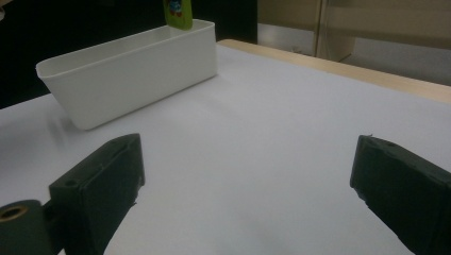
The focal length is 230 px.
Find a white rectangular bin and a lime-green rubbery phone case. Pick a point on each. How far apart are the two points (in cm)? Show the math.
White rectangular bin: at (103, 80), depth: about 32.4 cm
Lime-green rubbery phone case: at (178, 15), depth: about 39.5 cm
Difference across the image: about 15.5 cm
Depth difference = 39.5 - 32.4 = 7.1 cm
Straight-line distance = sqrt(difference across the image^2 + depth difference^2) = sqrt(15.5^2 + 7.1^2) = 17.0 cm
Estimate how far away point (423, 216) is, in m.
0.062
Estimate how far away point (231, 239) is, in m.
0.192
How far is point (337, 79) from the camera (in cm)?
38.9
